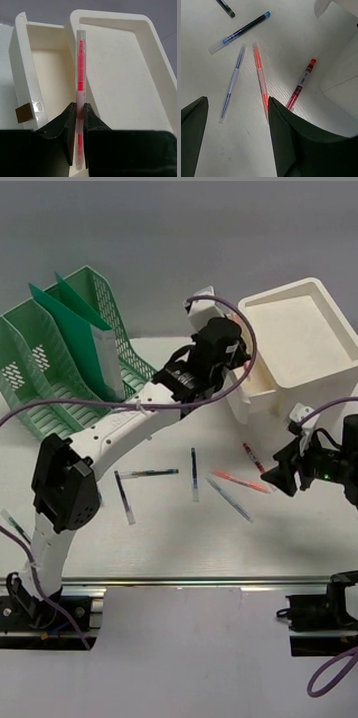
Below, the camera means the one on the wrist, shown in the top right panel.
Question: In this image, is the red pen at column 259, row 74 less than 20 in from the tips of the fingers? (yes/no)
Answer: Yes.

